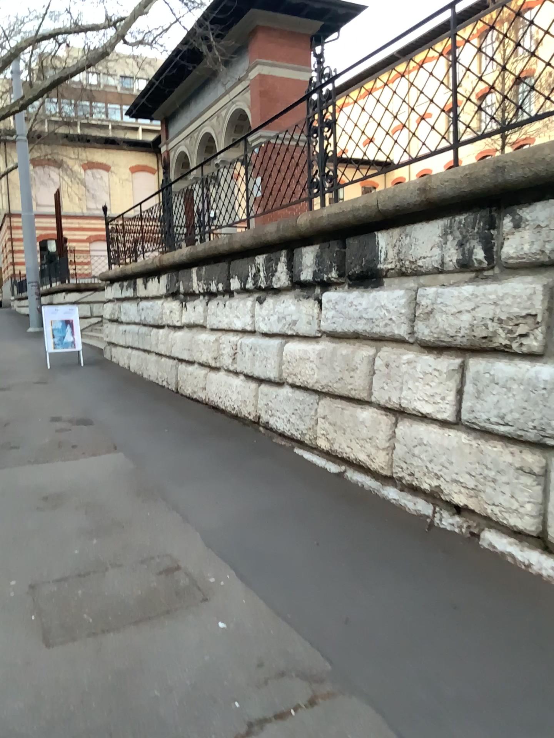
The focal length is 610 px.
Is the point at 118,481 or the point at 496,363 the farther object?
the point at 118,481

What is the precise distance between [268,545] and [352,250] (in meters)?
2.25

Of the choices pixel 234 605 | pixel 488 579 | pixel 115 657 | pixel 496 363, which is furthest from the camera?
pixel 496 363

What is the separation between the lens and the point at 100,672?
2287 millimetres

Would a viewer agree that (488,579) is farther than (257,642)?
Yes

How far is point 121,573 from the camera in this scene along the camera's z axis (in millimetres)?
3129

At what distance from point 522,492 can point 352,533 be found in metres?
0.98

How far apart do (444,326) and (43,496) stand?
115 inches

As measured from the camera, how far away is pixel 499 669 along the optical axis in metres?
2.29

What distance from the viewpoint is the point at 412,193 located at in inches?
148

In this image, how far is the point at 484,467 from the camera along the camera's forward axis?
3389 mm

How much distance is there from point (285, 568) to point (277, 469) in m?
1.68

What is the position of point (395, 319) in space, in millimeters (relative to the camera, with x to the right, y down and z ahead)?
(801, -274, 4113)

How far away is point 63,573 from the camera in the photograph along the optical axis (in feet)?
10.3

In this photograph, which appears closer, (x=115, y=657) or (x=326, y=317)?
(x=115, y=657)

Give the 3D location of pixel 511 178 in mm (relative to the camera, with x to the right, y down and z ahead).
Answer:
(1198, -930, 3129)

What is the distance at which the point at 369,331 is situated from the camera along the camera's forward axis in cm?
438

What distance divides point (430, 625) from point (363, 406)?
79.7 inches

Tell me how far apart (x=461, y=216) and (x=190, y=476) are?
266cm

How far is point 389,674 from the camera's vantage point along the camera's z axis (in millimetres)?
2252

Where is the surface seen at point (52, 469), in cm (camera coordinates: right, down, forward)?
(-174, 85, 478)

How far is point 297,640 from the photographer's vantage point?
249 cm

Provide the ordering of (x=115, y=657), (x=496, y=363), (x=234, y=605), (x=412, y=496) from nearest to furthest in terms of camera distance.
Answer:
(x=115, y=657) < (x=234, y=605) < (x=496, y=363) < (x=412, y=496)
